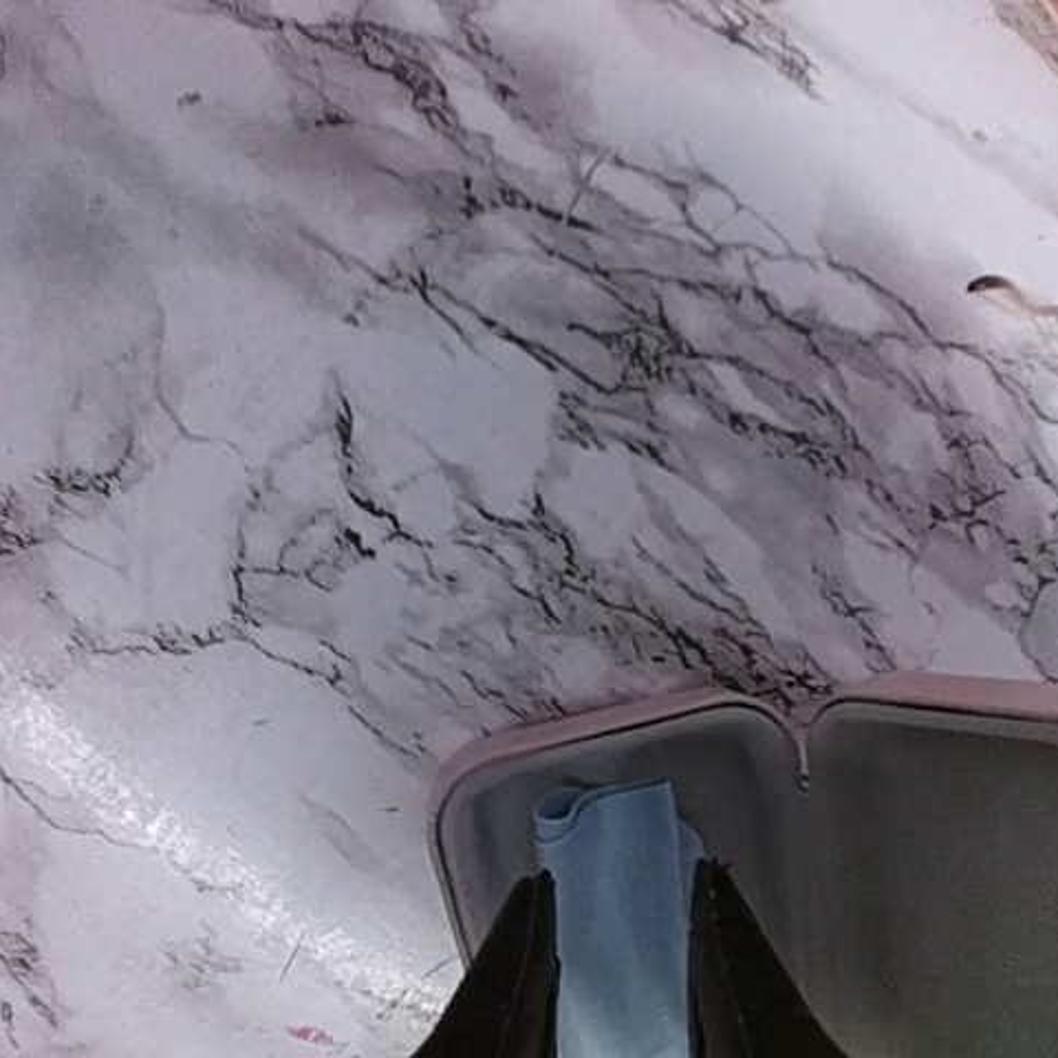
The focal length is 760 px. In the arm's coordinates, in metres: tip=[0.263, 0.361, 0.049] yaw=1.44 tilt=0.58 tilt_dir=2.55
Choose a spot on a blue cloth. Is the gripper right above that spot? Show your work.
Blue cloth: at (616, 847)
Where the gripper would land: (563, 826)
Offset right in the image ≈ 0.010 m
Offset up in the image ≈ -0.004 m
Image right, in the arm's axes = (cos(yaw), sin(yaw)) = (cos(1.44), sin(1.44)) = (0.130, 0.991)
Image up, in the arm's axes = (-sin(yaw), cos(yaw)) = (-0.991, 0.130)
Move = offset right * image right + offset up * image up = 0.010 * (0.130, 0.991) + (-0.004) * (-0.991, 0.130) = (0.005, 0.009) m
New position = tip + move = (0.263, 0.361) + (0.005, 0.009) = (0.268, 0.370) m
Length of the move = sqrt(0.005^2 + 0.009^2) = 0.010 m
Lined up (within 0.02 m)? 0.010 < 0.02, so yes
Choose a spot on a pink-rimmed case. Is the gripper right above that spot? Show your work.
Pink-rimmed case: at (948, 847)
Where the gripper would land: (563, 826)
Offset right in the image ≈ 0.054 m
Offset up in the image ≈ 0.000 m
Image right, in the arm's axes = (cos(yaw), sin(yaw)) = (cos(1.44), sin(1.44)) = (0.130, 0.991)
Image up, in the arm's axes = (-sin(yaw), cos(yaw)) = (-0.991, 0.130)
Move = offset right * image right + offset up * image up = 0.054 * (0.130, 0.991) + 0.000 * (-0.991, 0.130) = (0.007, 0.054) m
New position = tip + move = (0.263, 0.361) + (0.007, 0.054) = (0.270, 0.415) m
Length of the move = sqrt(0.007^2 + 0.054^2) = 0.054 m
Lined up (within 0.02 m)? 0.054 >= 0.02, so no
